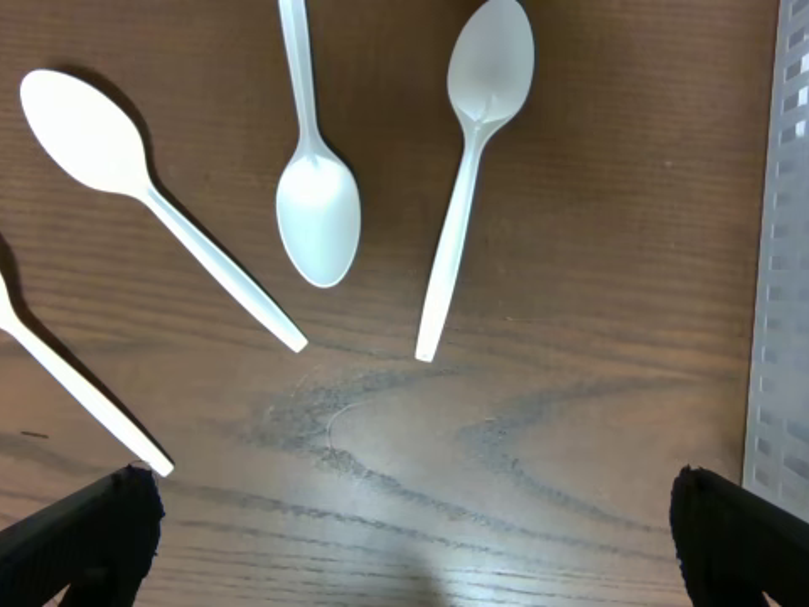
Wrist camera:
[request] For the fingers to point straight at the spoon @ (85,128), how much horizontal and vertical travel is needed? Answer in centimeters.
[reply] left 14.6 cm, up 3.5 cm
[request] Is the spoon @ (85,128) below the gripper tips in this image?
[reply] no
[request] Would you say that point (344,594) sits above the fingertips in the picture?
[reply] no
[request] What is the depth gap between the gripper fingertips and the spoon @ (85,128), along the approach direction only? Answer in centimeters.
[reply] 18.3 cm
